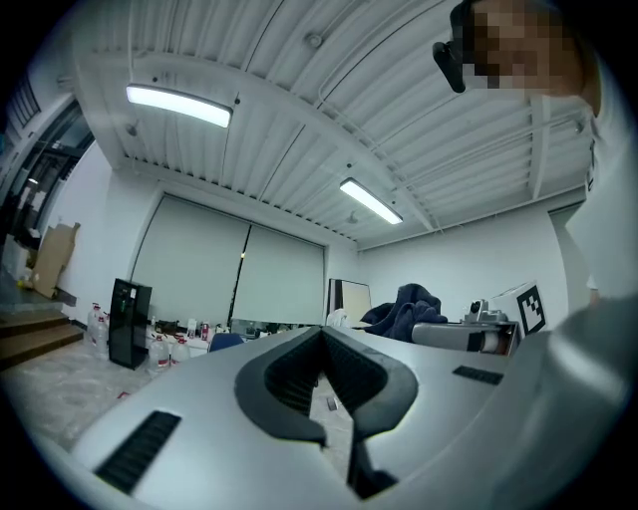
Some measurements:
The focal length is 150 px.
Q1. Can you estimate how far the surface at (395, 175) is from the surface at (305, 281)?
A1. That's roughly 259 centimetres.

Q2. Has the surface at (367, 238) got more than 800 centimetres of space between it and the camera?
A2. no

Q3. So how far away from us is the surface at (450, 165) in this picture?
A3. I'd say 137 centimetres.

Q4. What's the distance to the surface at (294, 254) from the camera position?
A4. Depth: 325 centimetres.

